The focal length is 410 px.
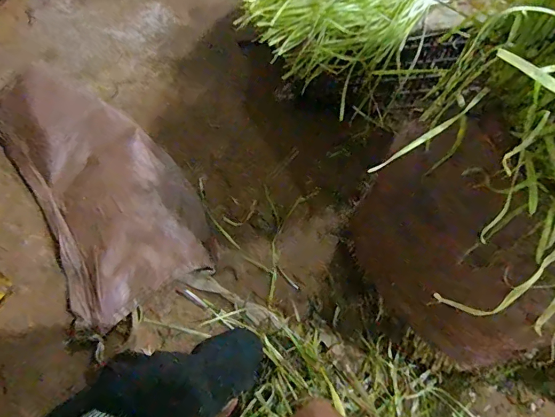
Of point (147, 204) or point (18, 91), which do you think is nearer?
point (147, 204)

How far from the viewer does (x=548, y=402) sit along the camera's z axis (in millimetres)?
820

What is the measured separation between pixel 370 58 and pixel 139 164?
60.3 centimetres

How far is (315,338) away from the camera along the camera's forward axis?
2.700ft

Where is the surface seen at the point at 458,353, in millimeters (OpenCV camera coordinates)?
(336, 271, 796)

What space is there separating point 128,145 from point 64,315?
16.99 inches

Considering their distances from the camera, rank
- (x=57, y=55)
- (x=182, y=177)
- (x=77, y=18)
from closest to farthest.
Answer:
(x=182, y=177)
(x=57, y=55)
(x=77, y=18)

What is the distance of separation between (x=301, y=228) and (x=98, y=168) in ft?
1.712

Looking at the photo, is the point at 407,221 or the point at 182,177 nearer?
the point at 407,221

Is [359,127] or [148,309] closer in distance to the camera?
[148,309]

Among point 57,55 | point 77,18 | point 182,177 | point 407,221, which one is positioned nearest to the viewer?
point 407,221

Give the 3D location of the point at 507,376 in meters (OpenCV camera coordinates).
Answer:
(0.442, 0.323, 0.827)

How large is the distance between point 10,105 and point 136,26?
0.490 meters

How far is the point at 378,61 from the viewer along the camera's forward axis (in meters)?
0.962

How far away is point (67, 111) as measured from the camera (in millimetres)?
1000

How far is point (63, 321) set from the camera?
0.798 meters

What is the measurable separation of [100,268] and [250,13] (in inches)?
25.23

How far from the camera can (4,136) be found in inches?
38.76

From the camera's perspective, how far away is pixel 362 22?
0.950 m

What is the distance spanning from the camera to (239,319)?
855mm

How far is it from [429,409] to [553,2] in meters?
0.683

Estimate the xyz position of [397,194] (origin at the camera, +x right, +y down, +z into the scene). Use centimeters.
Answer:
(24.9, -2.8, 88.0)

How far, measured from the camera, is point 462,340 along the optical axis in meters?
0.793
